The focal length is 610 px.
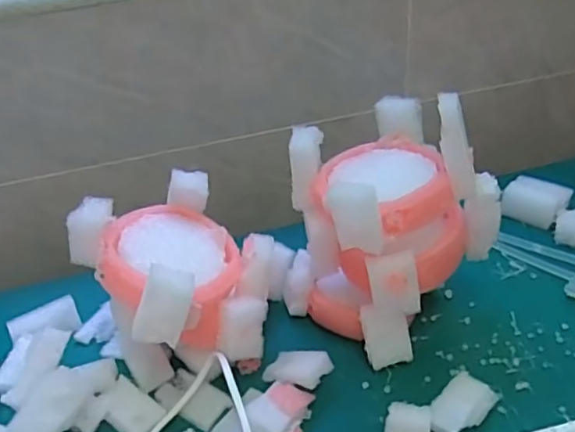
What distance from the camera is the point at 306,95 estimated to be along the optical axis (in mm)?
707

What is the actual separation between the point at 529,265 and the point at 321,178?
0.758 ft

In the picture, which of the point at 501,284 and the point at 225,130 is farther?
the point at 225,130

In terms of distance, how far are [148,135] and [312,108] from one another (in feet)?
0.63

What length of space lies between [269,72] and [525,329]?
37.6cm

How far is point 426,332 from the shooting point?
19.83 inches

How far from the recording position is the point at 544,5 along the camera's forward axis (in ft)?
2.35

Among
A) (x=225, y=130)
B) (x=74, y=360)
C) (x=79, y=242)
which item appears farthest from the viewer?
(x=225, y=130)

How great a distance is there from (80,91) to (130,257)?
27.2cm

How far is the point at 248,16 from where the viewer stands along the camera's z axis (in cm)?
63.0

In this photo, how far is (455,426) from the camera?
0.41 meters

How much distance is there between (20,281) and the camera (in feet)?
2.41

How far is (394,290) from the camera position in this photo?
16.81 inches

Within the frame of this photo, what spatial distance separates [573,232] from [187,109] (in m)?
0.42

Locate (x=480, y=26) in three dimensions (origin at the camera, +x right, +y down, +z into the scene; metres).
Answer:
(0.224, -0.219, 0.707)

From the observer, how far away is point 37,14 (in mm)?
577

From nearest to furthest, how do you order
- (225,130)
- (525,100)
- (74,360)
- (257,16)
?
(74,360), (257,16), (225,130), (525,100)

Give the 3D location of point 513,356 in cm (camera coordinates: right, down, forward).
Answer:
(17.6, 10.9, 47.6)

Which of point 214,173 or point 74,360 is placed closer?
point 74,360

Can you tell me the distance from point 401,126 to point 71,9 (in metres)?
0.34

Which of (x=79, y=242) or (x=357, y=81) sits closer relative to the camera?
(x=79, y=242)

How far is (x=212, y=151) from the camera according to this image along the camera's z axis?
71.8 cm

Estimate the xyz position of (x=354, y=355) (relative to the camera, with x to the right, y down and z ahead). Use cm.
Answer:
(5.3, 11.1, 48.4)
